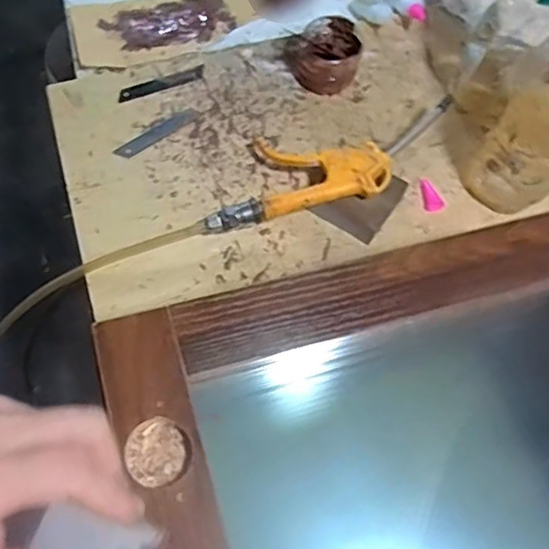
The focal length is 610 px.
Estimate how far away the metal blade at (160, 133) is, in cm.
62.4
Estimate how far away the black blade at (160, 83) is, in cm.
65.4
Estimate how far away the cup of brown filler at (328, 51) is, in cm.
64.0
